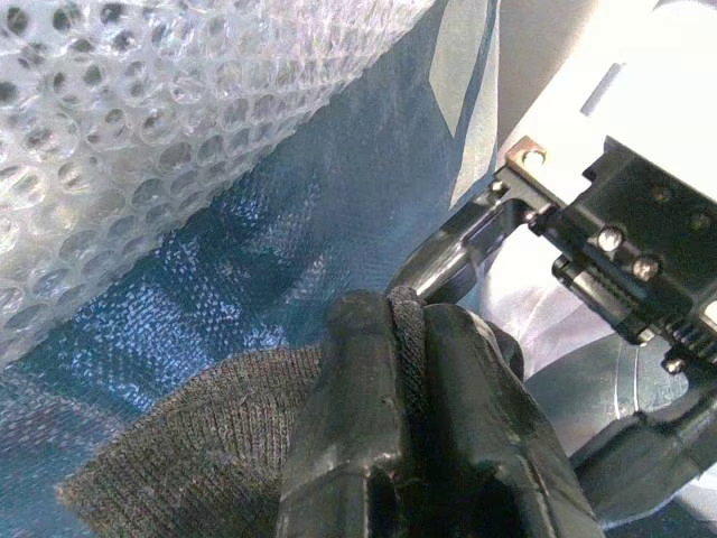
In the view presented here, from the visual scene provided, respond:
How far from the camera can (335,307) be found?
0.292 feet

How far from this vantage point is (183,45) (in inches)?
3.57

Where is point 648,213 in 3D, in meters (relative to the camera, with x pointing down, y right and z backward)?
(-0.014, 0.074, -0.116)

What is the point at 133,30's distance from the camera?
0.08 m

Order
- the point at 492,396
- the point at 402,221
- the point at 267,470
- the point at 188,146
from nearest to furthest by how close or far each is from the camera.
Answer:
the point at 492,396 → the point at 267,470 → the point at 188,146 → the point at 402,221

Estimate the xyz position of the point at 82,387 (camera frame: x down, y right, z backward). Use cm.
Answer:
(3.6, -8.4, -13.9)

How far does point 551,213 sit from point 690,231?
0.03 meters

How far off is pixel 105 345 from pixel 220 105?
8.0 cm

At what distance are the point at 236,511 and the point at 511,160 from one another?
4.60 inches

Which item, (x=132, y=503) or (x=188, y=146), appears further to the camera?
(x=188, y=146)

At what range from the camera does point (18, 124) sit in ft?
0.25

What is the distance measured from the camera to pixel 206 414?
9.0 centimetres

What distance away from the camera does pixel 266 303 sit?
197 mm

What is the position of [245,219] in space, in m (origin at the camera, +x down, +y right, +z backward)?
(-0.018, -0.039, -0.159)

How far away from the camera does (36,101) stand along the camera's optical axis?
75mm

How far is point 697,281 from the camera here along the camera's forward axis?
0.351ft

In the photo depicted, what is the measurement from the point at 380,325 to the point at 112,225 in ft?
0.23

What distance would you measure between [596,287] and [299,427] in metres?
0.10

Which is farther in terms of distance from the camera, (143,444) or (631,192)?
(631,192)

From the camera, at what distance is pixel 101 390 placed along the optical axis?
14.6cm

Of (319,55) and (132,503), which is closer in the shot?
(132,503)

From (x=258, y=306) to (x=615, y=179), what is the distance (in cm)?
13.8

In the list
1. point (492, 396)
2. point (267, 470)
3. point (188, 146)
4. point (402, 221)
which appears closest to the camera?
point (492, 396)
